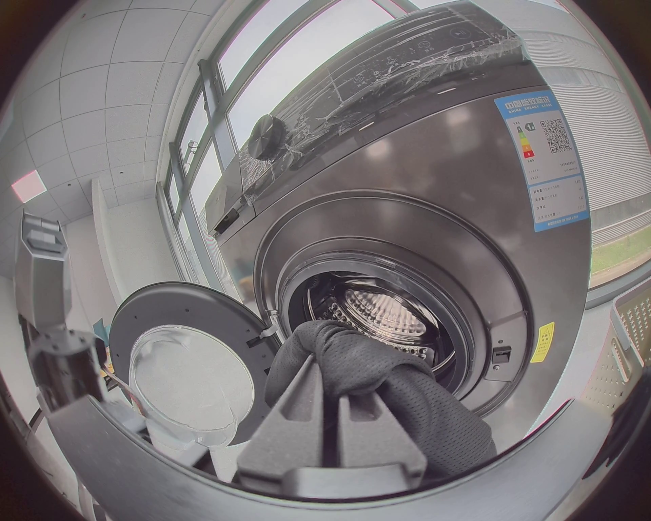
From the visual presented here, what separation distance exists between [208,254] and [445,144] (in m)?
2.774

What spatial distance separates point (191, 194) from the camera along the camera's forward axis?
6.866ft

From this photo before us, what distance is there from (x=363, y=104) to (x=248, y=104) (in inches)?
59.51

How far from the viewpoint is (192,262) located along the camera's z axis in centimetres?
280.1

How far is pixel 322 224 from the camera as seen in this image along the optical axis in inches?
8.19

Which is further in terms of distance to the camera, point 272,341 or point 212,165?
point 212,165

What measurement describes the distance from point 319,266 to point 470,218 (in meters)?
0.173

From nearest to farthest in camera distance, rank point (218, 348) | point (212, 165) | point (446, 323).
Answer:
point (446, 323)
point (218, 348)
point (212, 165)

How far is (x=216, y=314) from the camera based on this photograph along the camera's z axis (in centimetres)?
30.2

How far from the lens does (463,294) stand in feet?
0.481

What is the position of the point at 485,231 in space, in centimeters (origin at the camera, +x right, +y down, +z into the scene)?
(13.0, -2.4, 11.3)

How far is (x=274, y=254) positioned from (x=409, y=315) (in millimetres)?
443

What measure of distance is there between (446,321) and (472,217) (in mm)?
109

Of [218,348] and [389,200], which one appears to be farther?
[218,348]

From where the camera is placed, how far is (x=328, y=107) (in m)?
0.138

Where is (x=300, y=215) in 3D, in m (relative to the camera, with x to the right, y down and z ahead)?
(-0.032, -0.055, 0.216)

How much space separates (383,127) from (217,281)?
2.709m

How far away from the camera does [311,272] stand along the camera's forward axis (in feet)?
0.793

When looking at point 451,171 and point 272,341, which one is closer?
point 451,171

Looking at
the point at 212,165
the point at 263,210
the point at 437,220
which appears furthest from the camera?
the point at 212,165

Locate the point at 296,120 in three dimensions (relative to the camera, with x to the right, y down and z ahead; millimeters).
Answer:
(-33, -156, 164)

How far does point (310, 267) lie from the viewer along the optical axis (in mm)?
238

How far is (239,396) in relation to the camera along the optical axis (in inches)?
11.79
